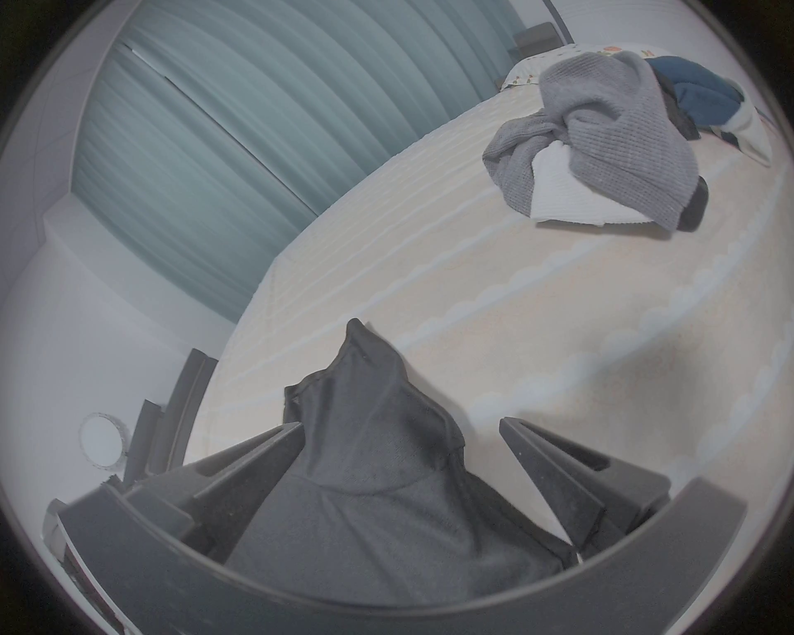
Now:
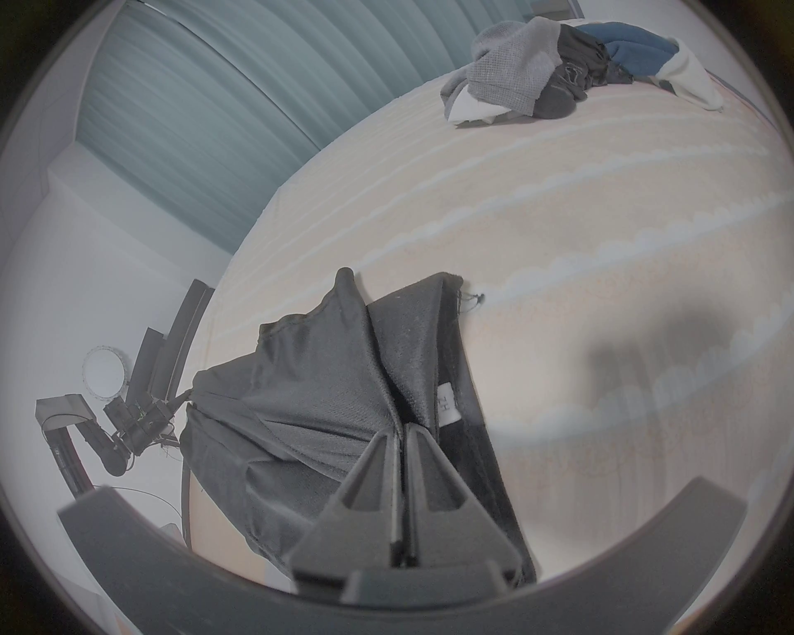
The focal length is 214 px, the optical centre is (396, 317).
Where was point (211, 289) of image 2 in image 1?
[212, 359]
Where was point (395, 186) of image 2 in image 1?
[472, 360]
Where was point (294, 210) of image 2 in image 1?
[292, 315]
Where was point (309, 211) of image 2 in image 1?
[313, 334]
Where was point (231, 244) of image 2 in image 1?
[233, 312]
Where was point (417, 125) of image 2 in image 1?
[453, 205]
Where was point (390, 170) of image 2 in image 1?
[444, 305]
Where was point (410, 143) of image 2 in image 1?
[459, 243]
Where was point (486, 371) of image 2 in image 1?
out of view
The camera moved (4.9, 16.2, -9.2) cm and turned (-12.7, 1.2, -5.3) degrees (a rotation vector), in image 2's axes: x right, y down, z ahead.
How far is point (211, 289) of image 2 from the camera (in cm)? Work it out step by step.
Match in image 1: (212, 359)
Lens distortion: too large to triangulate
Depth ≈ 177.4 cm
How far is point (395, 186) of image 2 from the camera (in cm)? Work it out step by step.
Match in image 1: (472, 360)
Lens distortion: too large to triangulate
Depth ≈ 23.7 cm
